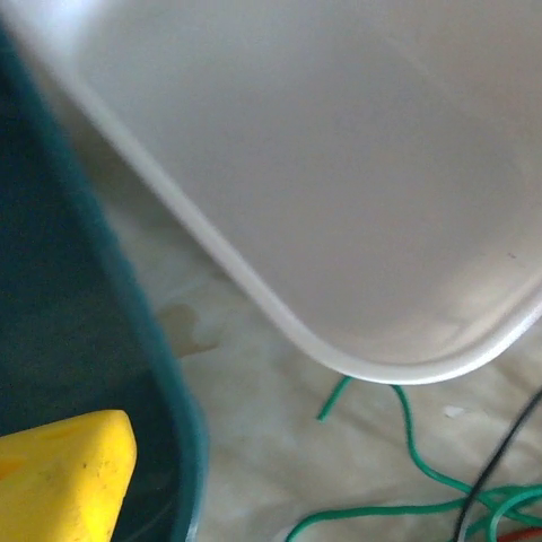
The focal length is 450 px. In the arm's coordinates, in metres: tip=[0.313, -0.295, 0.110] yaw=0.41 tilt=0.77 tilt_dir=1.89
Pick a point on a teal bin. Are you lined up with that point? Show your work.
Teal bin: at (73, 343)
Where the gripper would land, going straight down: (317, 427)
Offset right in the picture ≈ -0.103 m
Offset up in the picture ≈ 0.032 m
Picture right, in the arm's axes = (cos(yaw), sin(yaw)) = (cos(0.41), sin(0.41)) = (0.917, 0.399)
Picture up, in the arm's axes = (-sin(yaw), cos(yaw)) = (-0.399, 0.917)
Move = offset right × picture right + offset up × picture up = -0.103 × (0.917, 0.399) + 0.032 × (-0.399, 0.917) = (-0.107, -0.012) m
Goal = tip + move = (0.313, -0.295) + (-0.107, -0.012) = (0.206, -0.307) m
Length of the move = √((-0.107)² + (-0.012)²) = 0.108 m
Lined up (within 0.02 m)? 0.108 ≥ 0.02, so no
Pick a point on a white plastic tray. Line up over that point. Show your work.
White plastic tray: at (404, 169)
Where the gripper would land, going straight down: (317, 427)
Offset right in the picture ≈ 0.039 m
Offset up in the picture ≈ 0.119 m
Picture right, in the arm's axes = (cos(yaw), sin(yaw)) = (cos(0.41), sin(0.41)) = (0.917, 0.399)
Picture up, in the arm's axes = (-sin(yaw), cos(yaw)) = (-0.399, 0.917)
Move = offset right × picture right + offset up × picture up = 0.039 × (0.917, 0.399) + 0.119 × (-0.399, 0.917) = (-0.012, 0.125) m
Goal = tip + move = (0.313, -0.295) + (-0.012, 0.125) = (0.301, -0.170) m
Length of the move = √((-0.012)² + 0.125²) = 0.126 m
Lined up already (within 0.02 m)? 0.126 ≥ 0.02, so no
